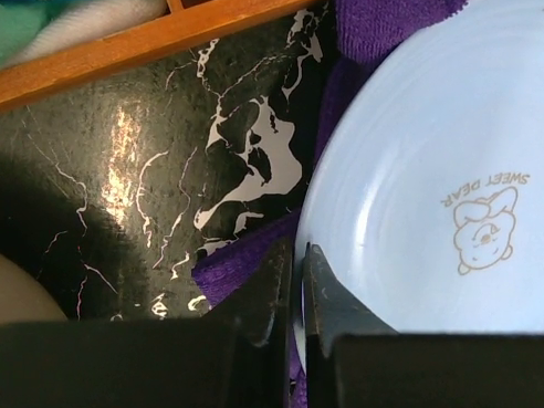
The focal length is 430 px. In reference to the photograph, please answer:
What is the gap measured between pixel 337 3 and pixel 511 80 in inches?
2.93

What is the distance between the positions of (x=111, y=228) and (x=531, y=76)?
16.7 cm

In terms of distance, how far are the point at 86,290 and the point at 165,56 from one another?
0.323 ft

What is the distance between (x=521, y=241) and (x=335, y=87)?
0.341 ft

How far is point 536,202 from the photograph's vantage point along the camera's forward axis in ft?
0.56

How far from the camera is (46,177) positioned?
0.17 metres

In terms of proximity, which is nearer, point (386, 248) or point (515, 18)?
point (515, 18)

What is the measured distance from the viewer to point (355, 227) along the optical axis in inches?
5.84

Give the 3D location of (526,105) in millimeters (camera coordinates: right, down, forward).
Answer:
(93, -36, 150)

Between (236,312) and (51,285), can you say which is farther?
(51,285)

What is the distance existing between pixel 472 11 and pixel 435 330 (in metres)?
0.13

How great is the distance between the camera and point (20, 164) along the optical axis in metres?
0.16

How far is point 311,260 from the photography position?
122 mm

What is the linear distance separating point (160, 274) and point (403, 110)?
11.6 cm

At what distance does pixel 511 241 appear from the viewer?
0.18 metres

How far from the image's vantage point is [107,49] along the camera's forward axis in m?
0.11

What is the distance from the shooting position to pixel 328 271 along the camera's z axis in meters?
0.11

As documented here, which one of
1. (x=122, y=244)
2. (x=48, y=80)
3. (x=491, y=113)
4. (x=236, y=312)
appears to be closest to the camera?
(x=236, y=312)

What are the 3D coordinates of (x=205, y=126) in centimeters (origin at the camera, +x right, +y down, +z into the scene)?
(-2.5, -3.0, 16.7)

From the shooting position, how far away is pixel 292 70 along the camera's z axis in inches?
6.48

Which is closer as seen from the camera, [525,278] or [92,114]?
[92,114]

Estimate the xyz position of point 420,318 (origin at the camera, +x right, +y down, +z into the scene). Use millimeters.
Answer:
(62, 48, 176)

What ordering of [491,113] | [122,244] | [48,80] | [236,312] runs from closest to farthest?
[236,312] < [48,80] < [491,113] < [122,244]
